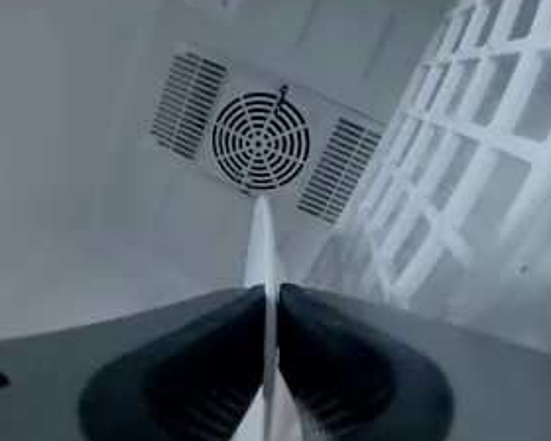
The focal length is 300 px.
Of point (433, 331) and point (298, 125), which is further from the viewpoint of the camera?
point (298, 125)

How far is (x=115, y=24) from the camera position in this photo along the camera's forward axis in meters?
0.17

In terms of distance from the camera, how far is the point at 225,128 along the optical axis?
0.23 m

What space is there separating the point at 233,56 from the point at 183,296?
0.762ft

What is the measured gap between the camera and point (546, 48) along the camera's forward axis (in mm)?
63

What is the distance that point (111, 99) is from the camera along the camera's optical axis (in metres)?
0.23

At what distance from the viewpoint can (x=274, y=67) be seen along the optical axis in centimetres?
21.2

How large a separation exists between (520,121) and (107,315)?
296 millimetres

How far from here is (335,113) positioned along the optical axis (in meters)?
0.22

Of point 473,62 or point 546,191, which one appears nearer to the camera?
point 546,191

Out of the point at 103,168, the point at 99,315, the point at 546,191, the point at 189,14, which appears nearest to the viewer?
the point at 546,191

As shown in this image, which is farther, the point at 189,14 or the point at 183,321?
the point at 189,14

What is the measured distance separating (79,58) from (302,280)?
10.47 inches

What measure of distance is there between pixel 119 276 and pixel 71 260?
0.154ft

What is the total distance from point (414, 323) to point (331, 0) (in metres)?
0.22

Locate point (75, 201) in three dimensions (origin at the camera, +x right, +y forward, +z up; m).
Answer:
(-0.192, 0.258, 0.010)

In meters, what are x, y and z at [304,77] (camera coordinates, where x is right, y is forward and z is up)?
(0.023, 0.214, 0.111)

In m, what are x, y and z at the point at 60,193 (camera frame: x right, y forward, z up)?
(-0.188, 0.229, 0.015)

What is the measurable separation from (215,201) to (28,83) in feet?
0.58

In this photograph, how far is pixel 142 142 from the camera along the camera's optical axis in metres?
0.25

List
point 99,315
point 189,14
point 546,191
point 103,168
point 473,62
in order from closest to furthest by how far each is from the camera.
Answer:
point 546,191
point 473,62
point 189,14
point 99,315
point 103,168

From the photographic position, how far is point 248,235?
28.0 centimetres

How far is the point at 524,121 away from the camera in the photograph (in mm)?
73
